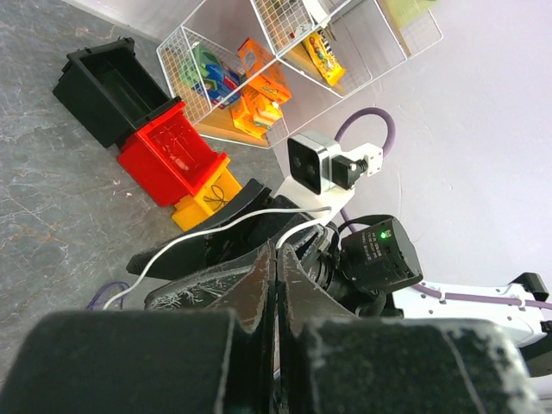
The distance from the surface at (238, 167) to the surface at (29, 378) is 75.5 centimetres.
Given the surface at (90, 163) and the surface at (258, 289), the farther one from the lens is the surface at (90, 163).
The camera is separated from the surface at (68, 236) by 41.1 centimetres.
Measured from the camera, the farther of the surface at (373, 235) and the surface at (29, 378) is the surface at (373, 235).
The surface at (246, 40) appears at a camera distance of 78.8 centimetres.
